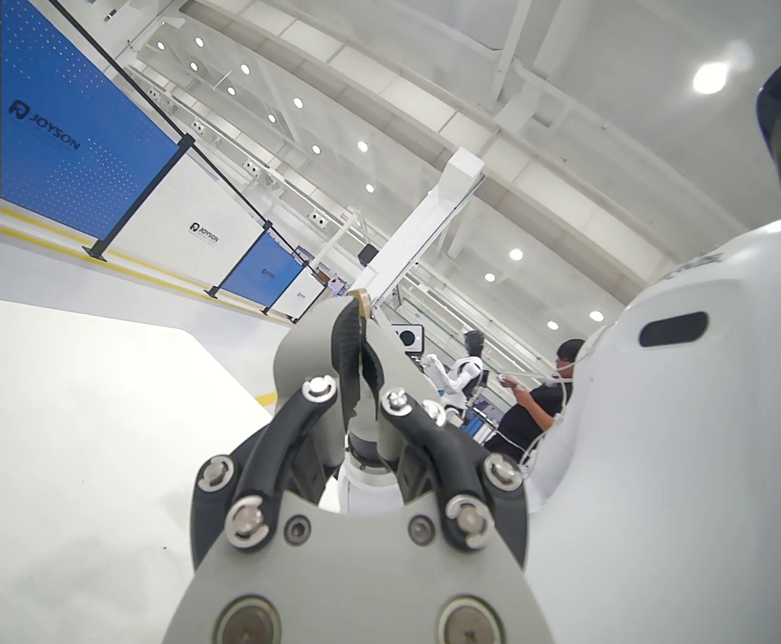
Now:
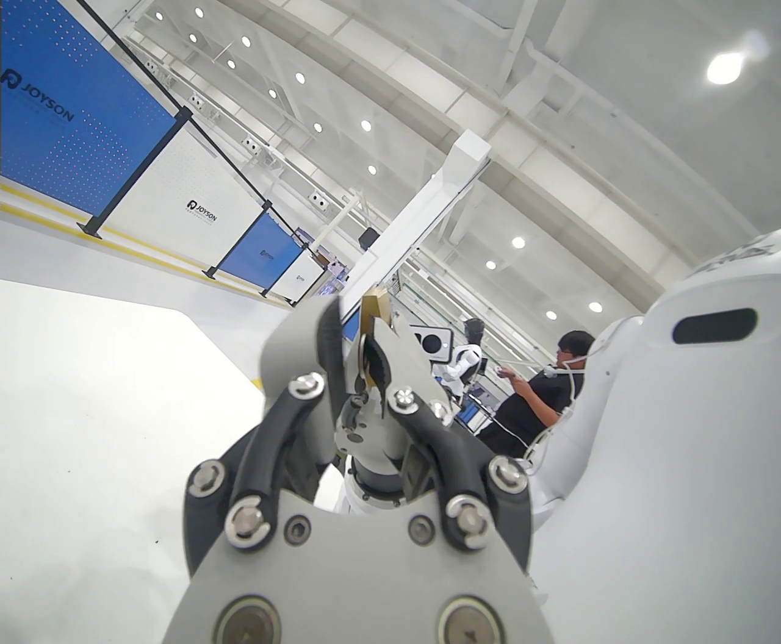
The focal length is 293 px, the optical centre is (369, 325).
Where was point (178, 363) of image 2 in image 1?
[182, 379]
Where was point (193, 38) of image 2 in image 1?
[193, 66]
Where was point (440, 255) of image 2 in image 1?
[439, 269]
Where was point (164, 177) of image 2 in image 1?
[168, 200]
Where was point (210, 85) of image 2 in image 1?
[211, 111]
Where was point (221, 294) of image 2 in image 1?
[223, 313]
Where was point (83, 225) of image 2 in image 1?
[88, 249]
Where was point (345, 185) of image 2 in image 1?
[343, 203]
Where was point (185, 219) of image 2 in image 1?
[188, 241]
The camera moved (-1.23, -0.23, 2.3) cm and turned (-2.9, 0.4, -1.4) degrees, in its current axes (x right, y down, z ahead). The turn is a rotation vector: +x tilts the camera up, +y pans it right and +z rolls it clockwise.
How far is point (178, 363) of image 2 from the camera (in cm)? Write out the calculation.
Same point in image 1: (182, 379)
Lens distortion: small
With the camera's turn undone = (182, 379) rotated by (2.9, -0.4, 1.4) degrees = (179, 359)
Disparity in y = 359 − 363 = -4 px, too small to triangulate
Estimated depth ≈ 55.6 cm
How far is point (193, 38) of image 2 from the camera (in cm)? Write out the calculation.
Same point in image 1: (193, 66)
Lens distortion: too large to triangulate
Estimated depth ≈ 597.3 cm
